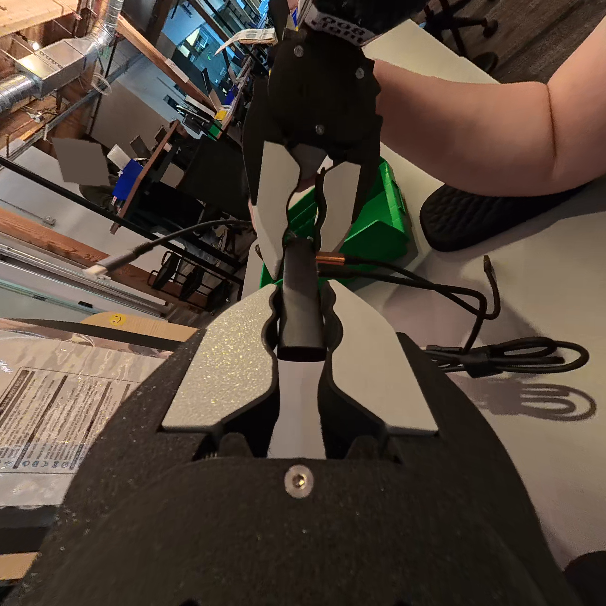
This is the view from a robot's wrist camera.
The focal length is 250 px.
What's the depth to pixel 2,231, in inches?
86.2 in or so.
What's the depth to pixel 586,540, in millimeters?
Depth: 191 mm.
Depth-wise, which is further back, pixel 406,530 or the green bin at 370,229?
the green bin at 370,229
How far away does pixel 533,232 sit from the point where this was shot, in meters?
About 0.304 m.
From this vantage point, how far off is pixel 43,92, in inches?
The camera is 132.5 in from pixel 43,92.
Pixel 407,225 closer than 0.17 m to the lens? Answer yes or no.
No.
